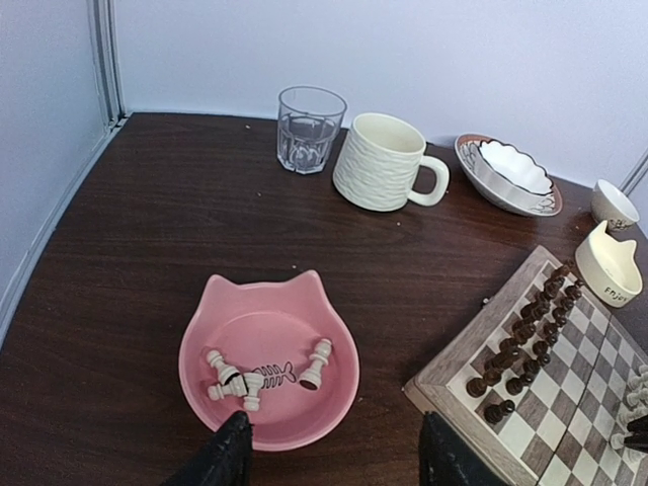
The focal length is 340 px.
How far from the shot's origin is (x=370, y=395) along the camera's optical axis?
26.1 centimetres

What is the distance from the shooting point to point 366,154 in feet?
1.18

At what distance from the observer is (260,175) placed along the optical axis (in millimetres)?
411

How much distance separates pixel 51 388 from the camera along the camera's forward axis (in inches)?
7.72

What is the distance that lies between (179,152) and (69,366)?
30.5 centimetres

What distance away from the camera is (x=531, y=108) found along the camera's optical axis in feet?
1.75

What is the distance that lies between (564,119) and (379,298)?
57.4 centimetres

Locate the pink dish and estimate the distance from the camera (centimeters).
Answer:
(197, 339), 23.4 centimeters

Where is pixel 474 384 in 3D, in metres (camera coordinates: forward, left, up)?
(0.246, -0.114, -0.106)

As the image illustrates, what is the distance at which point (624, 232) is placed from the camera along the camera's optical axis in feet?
1.84

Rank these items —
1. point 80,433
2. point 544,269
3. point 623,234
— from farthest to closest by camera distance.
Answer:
point 623,234
point 544,269
point 80,433

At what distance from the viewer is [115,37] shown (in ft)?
1.27

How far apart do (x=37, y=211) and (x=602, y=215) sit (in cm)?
91.0

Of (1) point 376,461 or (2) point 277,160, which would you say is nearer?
(1) point 376,461

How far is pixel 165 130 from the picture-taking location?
44.5cm

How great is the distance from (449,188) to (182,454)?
0.46 m

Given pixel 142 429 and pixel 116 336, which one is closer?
pixel 142 429

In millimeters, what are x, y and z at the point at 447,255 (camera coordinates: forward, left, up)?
(384, -133, -3)
